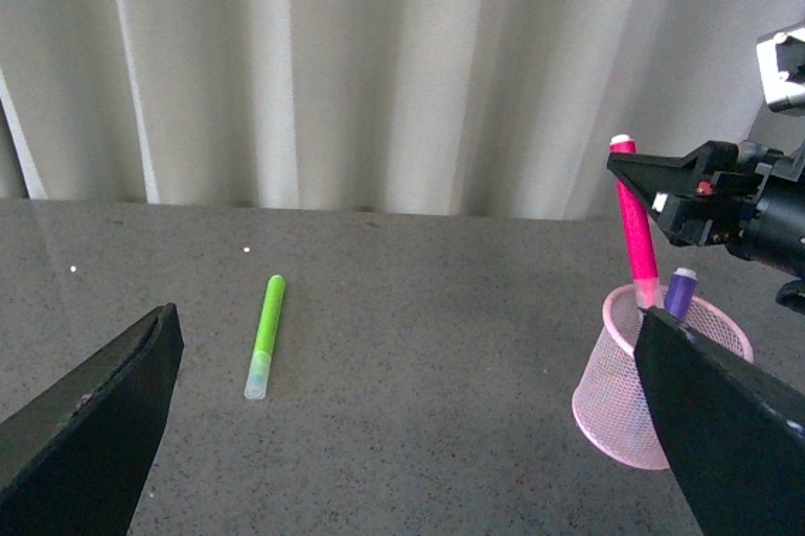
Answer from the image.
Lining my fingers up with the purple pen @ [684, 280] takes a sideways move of 8.6 in right.
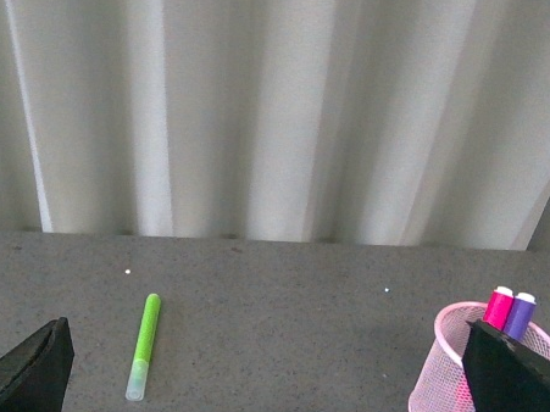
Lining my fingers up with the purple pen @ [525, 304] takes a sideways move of 8.2 in right.
